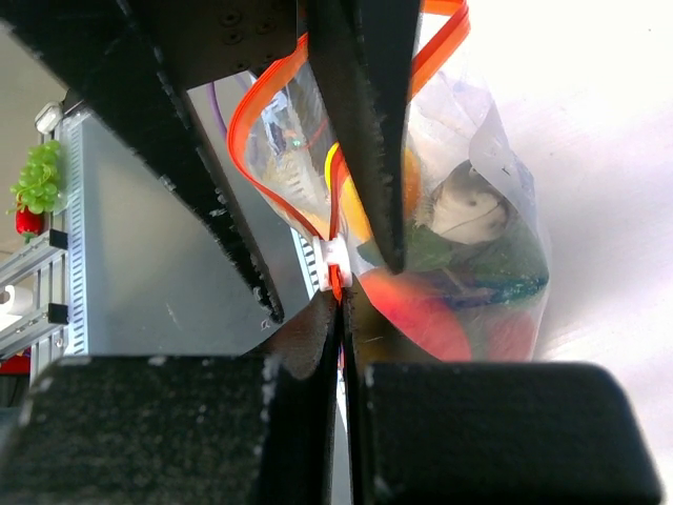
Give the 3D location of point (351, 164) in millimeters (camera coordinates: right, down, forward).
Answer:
(3, -28, 127)

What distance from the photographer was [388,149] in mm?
115

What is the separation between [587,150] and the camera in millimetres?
345

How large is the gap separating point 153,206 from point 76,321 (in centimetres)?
19.2

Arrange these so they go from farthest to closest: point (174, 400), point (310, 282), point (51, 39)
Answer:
point (310, 282), point (51, 39), point (174, 400)

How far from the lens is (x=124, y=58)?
3.50 inches

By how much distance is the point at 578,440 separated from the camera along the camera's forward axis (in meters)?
0.036

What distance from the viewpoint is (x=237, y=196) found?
50.7 cm

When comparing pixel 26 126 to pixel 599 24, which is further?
pixel 26 126

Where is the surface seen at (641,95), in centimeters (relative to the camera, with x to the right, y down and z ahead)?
(25.0, -13.3, 33.8)

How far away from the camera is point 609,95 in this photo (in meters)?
0.349

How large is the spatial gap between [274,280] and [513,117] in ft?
0.944

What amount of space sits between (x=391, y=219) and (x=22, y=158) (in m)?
0.865

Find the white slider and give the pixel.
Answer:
(334, 256)

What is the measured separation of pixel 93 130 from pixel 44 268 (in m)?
0.240

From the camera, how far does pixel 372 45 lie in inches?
3.80

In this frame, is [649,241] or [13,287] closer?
[649,241]

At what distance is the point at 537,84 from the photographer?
1.247 ft
